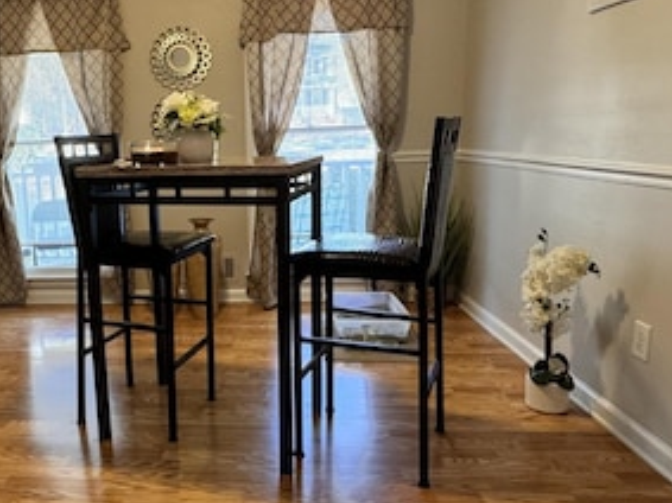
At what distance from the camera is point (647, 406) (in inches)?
91.7

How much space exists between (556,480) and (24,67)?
3.54 metres

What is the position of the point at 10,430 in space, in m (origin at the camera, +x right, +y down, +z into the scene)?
(-1.24, 0.69, 2.13)

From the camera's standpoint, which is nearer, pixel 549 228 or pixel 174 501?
pixel 174 501

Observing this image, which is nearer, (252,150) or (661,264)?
(661,264)

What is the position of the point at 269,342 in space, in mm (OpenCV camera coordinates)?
(-379, 477, 3253)

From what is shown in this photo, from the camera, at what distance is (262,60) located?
12.5 ft

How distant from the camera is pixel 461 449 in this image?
7.45 feet

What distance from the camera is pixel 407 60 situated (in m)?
3.99

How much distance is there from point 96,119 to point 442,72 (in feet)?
7.06

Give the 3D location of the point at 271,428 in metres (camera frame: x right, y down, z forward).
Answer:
(-0.26, 0.65, 2.30)

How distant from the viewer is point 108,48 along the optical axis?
3642 mm

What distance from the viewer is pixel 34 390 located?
2514 mm

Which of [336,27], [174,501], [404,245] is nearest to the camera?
[174,501]

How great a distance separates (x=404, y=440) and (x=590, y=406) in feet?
2.47

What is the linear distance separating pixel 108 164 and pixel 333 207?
6.95 feet

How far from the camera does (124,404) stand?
95.3 inches

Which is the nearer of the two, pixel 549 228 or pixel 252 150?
pixel 549 228

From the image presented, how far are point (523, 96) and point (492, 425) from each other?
158 cm

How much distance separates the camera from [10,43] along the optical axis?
138 inches

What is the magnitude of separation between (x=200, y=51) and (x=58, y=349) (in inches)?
80.1

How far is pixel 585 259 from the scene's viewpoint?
8.19 ft

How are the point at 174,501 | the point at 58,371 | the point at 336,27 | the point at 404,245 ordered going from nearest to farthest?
the point at 174,501 < the point at 404,245 < the point at 58,371 < the point at 336,27
